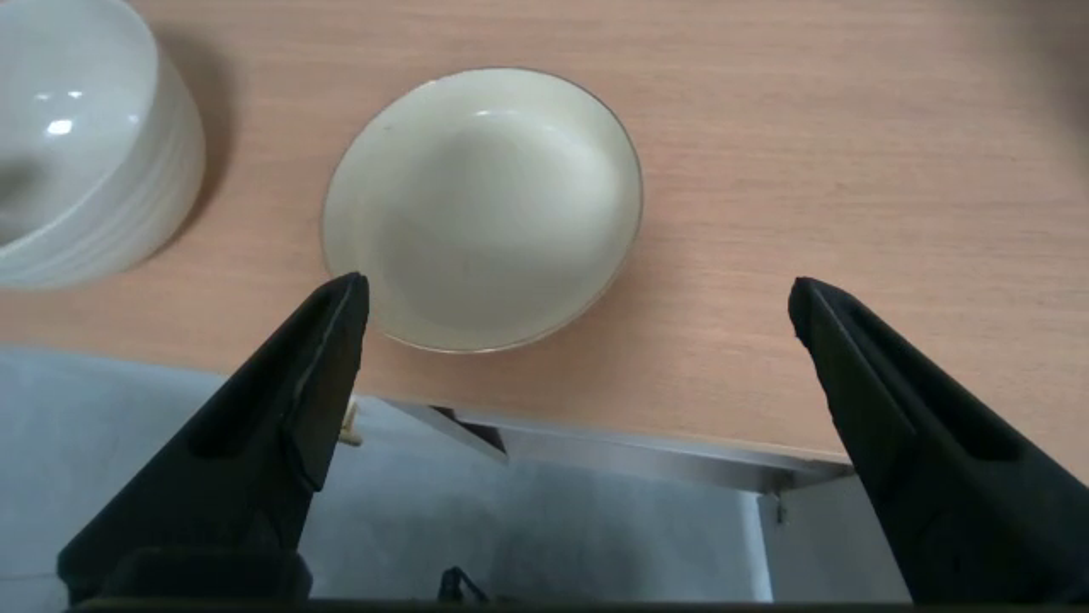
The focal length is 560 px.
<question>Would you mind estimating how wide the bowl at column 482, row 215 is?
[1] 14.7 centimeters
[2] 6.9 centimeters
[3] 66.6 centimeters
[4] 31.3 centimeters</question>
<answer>[1] 14.7 centimeters</answer>
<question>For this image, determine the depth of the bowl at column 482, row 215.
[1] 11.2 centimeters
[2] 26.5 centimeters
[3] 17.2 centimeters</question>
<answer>[2] 26.5 centimeters</answer>
